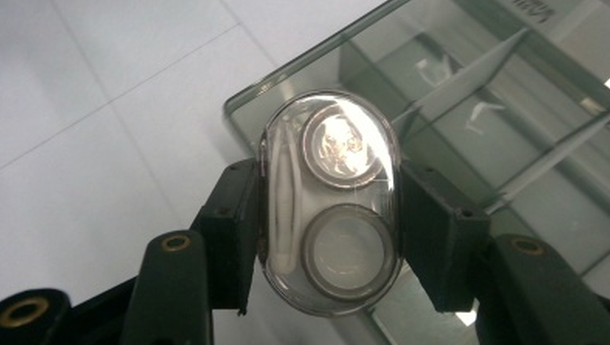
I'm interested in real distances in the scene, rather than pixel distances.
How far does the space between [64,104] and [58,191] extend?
0.055 metres

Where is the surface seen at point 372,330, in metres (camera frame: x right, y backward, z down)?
(0.029, -0.147, 0.069)

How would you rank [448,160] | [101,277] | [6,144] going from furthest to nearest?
[6,144]
[101,277]
[448,160]

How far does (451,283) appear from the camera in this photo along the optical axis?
70 mm

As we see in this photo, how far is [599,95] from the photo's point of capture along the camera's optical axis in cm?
14.0

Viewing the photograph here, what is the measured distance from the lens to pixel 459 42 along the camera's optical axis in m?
0.193

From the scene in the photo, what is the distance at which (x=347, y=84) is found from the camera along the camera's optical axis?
0.177m

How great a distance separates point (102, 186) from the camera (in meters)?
0.178

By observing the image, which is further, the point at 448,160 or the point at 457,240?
the point at 448,160

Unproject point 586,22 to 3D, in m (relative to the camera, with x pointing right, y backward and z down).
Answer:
(0.153, -0.185, -0.082)

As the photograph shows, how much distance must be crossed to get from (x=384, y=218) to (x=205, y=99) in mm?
145

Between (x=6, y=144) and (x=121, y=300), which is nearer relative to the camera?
(x=121, y=300)

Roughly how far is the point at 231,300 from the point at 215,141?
0.408 ft

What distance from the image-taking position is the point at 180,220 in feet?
0.557

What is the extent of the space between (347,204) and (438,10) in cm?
15.9

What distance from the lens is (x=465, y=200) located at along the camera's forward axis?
0.238 feet

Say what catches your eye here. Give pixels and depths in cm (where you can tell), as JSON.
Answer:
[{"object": "clear oval case", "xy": [325, 200]}, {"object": "open compartment box", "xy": [511, 116], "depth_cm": 17.5}]

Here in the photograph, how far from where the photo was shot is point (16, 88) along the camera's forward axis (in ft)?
0.664
